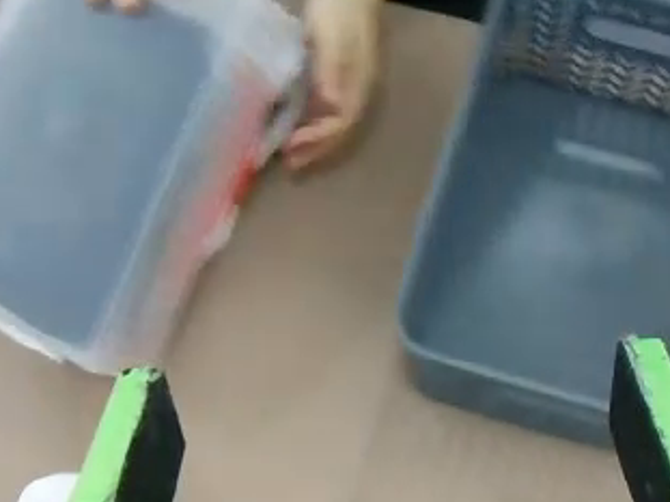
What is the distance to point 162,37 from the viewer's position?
0.50 meters

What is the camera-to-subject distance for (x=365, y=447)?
1.709ft

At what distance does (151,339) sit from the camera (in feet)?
1.76

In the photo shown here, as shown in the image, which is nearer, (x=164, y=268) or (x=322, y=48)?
(x=164, y=268)

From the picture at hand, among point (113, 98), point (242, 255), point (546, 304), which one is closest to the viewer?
point (113, 98)

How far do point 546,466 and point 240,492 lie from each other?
205 millimetres

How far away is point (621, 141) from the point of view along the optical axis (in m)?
0.60

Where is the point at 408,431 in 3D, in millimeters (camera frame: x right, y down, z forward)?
(48, 123, 522)

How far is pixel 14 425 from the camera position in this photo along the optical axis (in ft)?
1.79

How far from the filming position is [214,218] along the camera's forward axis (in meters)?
0.55

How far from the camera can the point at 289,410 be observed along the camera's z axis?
1.759 feet

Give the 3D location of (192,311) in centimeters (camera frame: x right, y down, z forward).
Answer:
(-10.5, 4.5, 57.3)

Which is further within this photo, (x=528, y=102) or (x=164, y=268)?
(x=528, y=102)

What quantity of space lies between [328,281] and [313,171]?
0.307 feet

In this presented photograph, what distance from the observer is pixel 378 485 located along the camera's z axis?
20.04 inches

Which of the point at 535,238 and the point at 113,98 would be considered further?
the point at 535,238

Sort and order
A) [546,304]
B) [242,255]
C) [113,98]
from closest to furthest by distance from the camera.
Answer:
[113,98], [546,304], [242,255]

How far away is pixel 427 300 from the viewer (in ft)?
1.78

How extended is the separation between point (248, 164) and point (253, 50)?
88mm

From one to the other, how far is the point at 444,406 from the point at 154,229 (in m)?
0.23

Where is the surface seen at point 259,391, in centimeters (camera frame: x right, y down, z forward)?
(-5.4, 9.8, 54.4)

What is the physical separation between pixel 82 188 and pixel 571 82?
391 mm

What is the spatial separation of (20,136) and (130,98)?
0.285 feet
